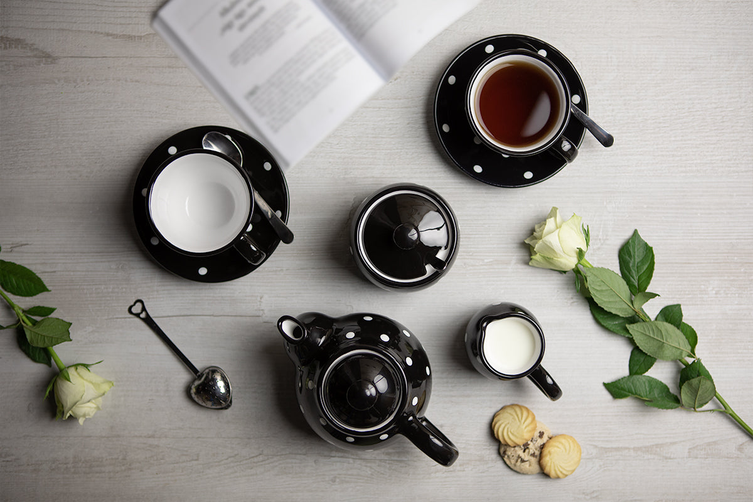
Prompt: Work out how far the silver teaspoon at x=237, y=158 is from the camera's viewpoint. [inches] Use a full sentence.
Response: Looking through the camera, the silver teaspoon at x=237, y=158 is about 25in away.

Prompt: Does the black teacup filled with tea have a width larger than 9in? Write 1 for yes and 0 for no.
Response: 0

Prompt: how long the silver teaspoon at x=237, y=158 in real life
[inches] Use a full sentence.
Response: A ruler laid along the silver teaspoon at x=237, y=158 would read about 5in.

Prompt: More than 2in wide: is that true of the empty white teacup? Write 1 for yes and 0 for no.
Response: 1

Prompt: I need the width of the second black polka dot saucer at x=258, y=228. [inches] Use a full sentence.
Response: The span of the second black polka dot saucer at x=258, y=228 from edge to edge is 6in.

